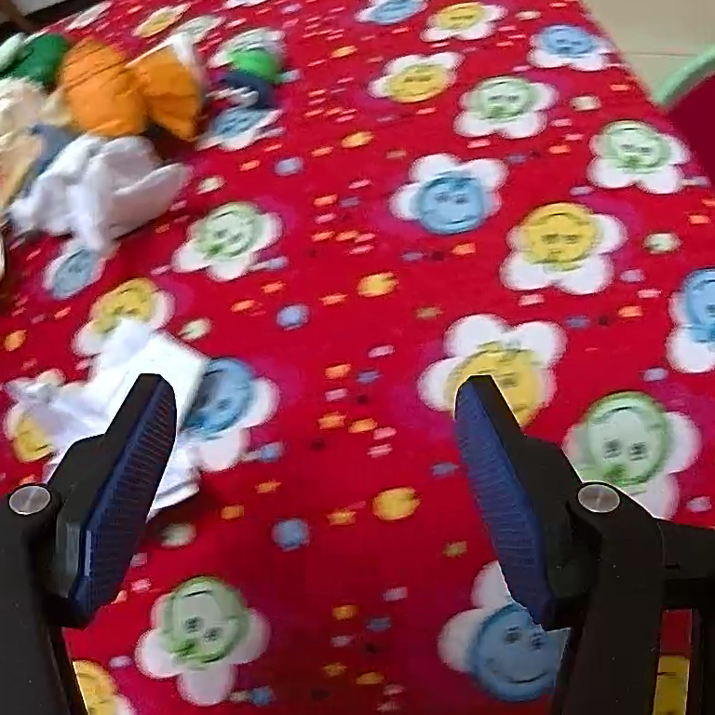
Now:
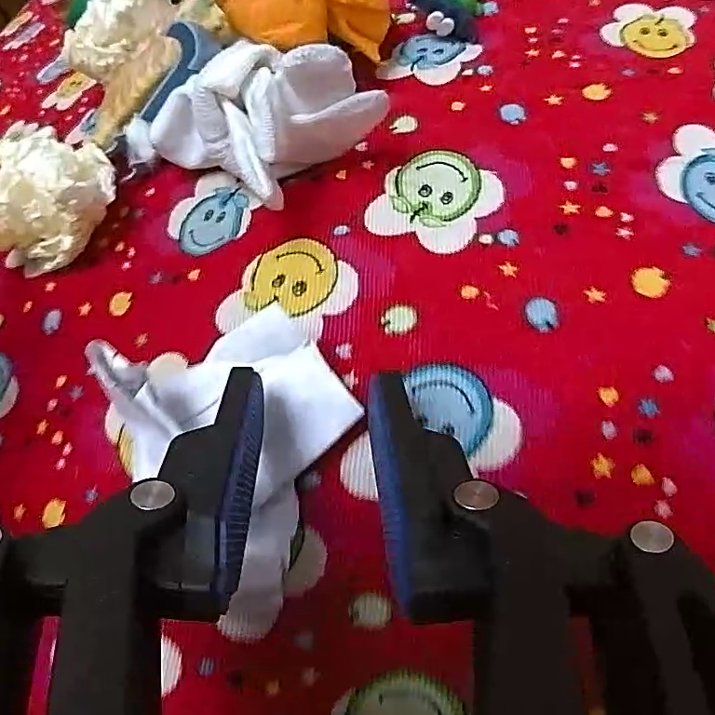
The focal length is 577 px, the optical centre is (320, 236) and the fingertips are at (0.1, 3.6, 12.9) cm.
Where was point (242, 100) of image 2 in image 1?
[81, 181]
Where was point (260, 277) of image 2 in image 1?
[105, 310]
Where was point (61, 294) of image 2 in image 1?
out of view
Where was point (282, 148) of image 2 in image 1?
[113, 215]
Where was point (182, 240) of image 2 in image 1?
[54, 289]
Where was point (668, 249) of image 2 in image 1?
[395, 257]
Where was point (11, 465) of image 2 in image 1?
out of view
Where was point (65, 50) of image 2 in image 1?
out of view
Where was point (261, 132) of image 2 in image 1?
[94, 205]
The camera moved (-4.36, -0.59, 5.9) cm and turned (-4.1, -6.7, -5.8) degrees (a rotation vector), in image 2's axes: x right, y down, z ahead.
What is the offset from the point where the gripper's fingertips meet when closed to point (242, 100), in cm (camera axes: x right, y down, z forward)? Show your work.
In image 1: (81, 181)
Lens distortion: too large to triangulate
Estimated depth ≈ 16.7 cm
Right of the camera ≈ -2.3 cm
Down from the camera ≈ -4.1 cm
Offset = (right, down, depth) − fingertips = (-2.3, -4.1, 16.7) − (0.1, 3.6, 12.9) = (-2.4, -7.7, 3.8) cm
Between the fingers? no
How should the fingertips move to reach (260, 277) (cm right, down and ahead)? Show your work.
In image 1: (105, 310)
Lens distortion: too large to triangulate
Estimated depth ≈ 16.8 cm
Right of the camera = (x − centre x) × depth / focal length = (260 − 320) × 16.8 / 577 = -1.7 cm
Down from the camera = (y − centre y) × depth / focal length = (277 − 236) × 16.8 / 577 = 1.2 cm
Offset = (right, down, depth) − fingertips = (-1.7, 1.2, 16.8) − (0.1, 3.6, 12.9) = (-1.8, -2.4, 3.9) cm
Between the fingers? no
